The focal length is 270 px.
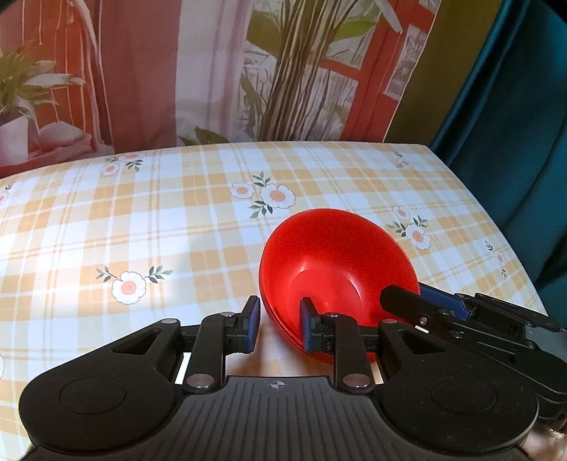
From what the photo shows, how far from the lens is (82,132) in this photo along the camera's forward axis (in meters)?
0.296

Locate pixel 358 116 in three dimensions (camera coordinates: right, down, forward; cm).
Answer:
(13.1, -21.0, 40.5)

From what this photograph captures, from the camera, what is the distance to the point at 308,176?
30.8cm

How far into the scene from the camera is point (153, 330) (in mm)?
85

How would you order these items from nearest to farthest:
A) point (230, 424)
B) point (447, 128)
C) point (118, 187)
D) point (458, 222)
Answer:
point (230, 424)
point (118, 187)
point (458, 222)
point (447, 128)

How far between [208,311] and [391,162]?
347 millimetres

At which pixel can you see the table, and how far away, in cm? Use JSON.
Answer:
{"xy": [177, 220], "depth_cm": 22.9}

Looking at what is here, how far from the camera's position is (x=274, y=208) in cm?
26.4

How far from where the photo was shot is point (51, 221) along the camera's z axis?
0.195 m

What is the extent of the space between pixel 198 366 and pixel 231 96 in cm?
36.4

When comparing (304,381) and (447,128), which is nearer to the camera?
(304,381)

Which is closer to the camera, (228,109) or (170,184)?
(170,184)

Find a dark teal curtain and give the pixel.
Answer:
(514, 124)

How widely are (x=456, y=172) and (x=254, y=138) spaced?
435 millimetres

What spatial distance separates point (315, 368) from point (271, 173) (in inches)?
8.34

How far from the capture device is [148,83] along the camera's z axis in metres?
0.281

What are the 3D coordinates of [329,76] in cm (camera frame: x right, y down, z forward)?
(7.2, -24.4, 34.0)

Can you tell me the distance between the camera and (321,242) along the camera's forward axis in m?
0.208

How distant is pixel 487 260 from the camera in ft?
0.943

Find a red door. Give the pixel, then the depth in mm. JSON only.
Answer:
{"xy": [371, 97], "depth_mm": 383}
